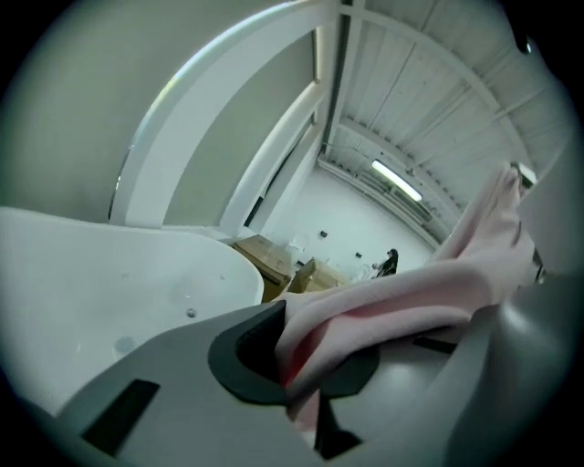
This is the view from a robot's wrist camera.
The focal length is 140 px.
Prompt: depth from camera for pixel (343, 148)
Response: Roughly 2.5 metres.

Prompt: Assess if pixel (349, 242) is at a larger distance from the camera than pixel (328, 130).
Response: Yes.

Prompt: Estimate how far pixel (343, 148) lies from pixel (328, 130) in the physical scene.
Response: Roughly 0.6 metres.

Prompt: Which has more distance from the camera: pixel (398, 264) or pixel (293, 164)?
Response: Pixel (398, 264).

Prompt: How much distance separates the camera from pixel (174, 302)?
Response: Roughly 0.6 metres.

